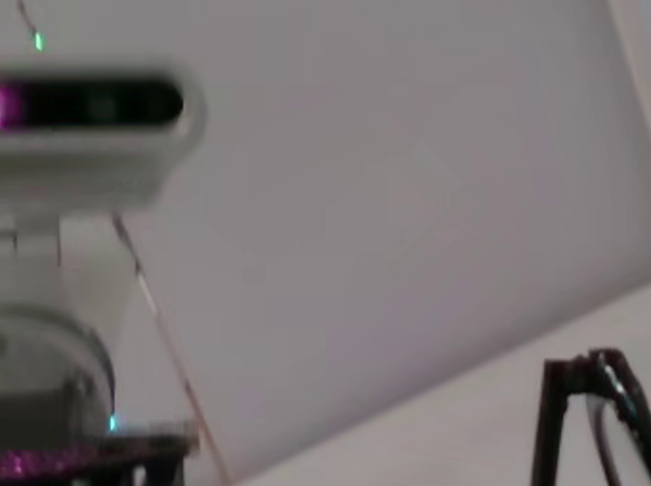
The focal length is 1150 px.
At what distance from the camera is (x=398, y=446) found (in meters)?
0.708

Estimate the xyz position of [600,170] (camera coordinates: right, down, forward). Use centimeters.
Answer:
(19.4, -5.1, 80.6)

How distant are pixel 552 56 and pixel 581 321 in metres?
0.184

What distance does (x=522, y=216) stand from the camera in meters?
0.796

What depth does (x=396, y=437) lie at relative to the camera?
724 mm

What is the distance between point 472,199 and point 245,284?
0.543 feet

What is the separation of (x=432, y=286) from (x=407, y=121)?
0.377ft

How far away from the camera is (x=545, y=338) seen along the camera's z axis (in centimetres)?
78.7

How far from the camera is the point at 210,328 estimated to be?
0.745 metres

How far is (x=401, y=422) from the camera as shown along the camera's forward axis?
0.746 meters

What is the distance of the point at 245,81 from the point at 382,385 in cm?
22.5

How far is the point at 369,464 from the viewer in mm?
703

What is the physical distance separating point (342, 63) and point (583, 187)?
0.198 m

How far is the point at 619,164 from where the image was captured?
2.657ft

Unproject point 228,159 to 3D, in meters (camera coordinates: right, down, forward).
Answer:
(-0.061, -0.053, 0.732)

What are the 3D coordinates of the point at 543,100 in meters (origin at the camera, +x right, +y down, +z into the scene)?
(0.150, -0.099, 0.787)

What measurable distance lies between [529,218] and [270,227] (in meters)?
0.185

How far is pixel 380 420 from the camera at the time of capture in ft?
2.489
